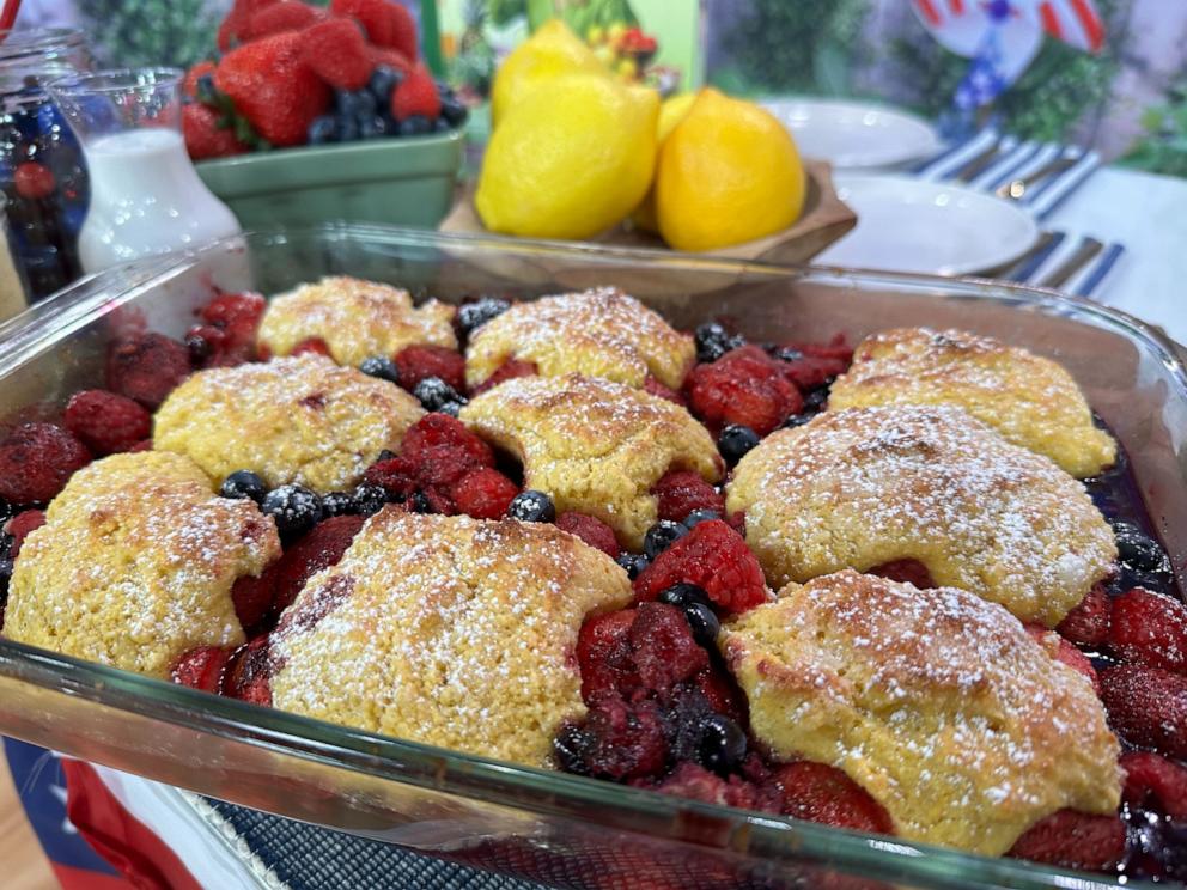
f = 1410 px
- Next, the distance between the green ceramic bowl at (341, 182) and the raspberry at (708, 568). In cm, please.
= 27.8
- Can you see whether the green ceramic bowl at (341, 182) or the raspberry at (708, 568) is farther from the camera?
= green ceramic bowl
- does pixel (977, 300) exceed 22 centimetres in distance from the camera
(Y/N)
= Y
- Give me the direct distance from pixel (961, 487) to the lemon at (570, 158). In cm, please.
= 21.4
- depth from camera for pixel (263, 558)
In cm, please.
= 40.1
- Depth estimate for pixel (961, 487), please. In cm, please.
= 40.8
